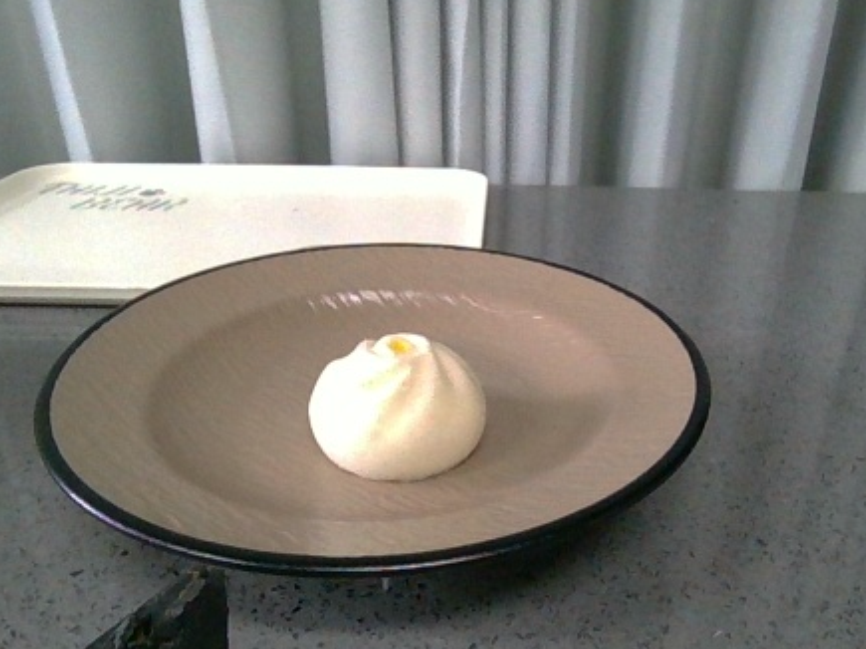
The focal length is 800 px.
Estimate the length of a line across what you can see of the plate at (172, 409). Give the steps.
True size ≈ 21.0 cm
Opposite edges: (36, 410), (707, 410)
Size in the image = 707 - 36 = 671 px
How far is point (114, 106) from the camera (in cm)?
67.6
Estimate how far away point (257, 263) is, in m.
0.35
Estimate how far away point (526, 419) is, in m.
0.30
